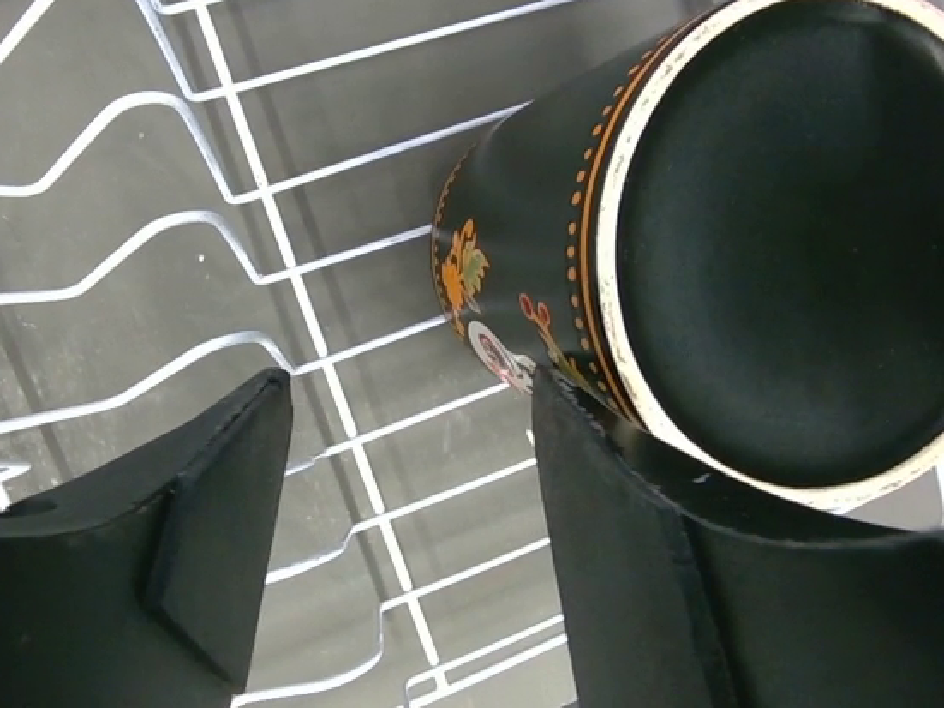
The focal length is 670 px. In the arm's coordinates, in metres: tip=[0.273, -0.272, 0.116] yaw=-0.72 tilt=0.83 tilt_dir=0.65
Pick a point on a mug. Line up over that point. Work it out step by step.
Mug: at (698, 228)
Going straight down, the gripper lands at: (352, 334)
Error right in the image ≈ 0.049 m
Error up in the image ≈ 0.034 m
Image right, in the arm's axes = (cos(yaw), sin(yaw)) = (cos(-0.72), sin(-0.72)) = (0.752, -0.659)
Image up, in the arm's axes = (-sin(yaw), cos(yaw)) = (0.659, 0.752)
Move = error right × image right + error up × image up = 0.049 × (0.752, -0.659) + 0.034 × (0.659, 0.752) = (0.059, -0.007) m
Target = tip + move = (0.273, -0.272) + (0.059, -0.007) = (0.332, -0.279) m
Length of the move = √(0.059² + (-0.007)²) = 0.059 m
Already lined up (within 0.02 m)? 0.059 ≥ 0.02, so no
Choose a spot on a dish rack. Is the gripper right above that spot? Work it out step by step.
Dish rack: at (413, 588)
Going straight down, the gripper lands at: (352, 334)
Error right in the image ≈ 0.024 m
Error up in the image ≈ -0.101 m
Image right, in the arm's axes = (cos(yaw), sin(yaw)) = (cos(-0.72), sin(-0.72)) = (0.752, -0.659)
Image up, in the arm's axes = (-sin(yaw), cos(yaw)) = (0.659, 0.752)
Move = error right × image right + error up × image up = 0.024 × (0.752, -0.659) + (-0.101) × (0.659, 0.752) = (-0.049, -0.092) m
Target = tip + move = (0.273, -0.272) + (-0.049, -0.092) = (0.224, -0.364) m
Length of the move = √((-0.049)² + (-0.092)²) = 0.104 m
Lined up (within 0.02 m)? 0.104 ≥ 0.02, so no
